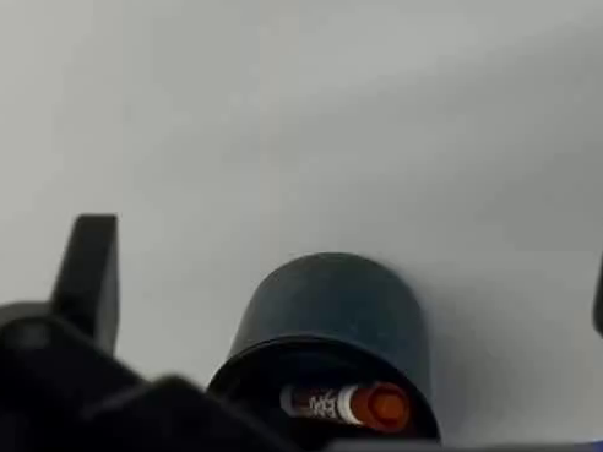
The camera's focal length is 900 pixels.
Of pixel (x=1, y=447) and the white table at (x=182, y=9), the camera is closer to pixel (x=1, y=447).
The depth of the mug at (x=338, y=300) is 41.2 cm.
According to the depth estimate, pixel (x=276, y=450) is 9.1 cm from the camera.
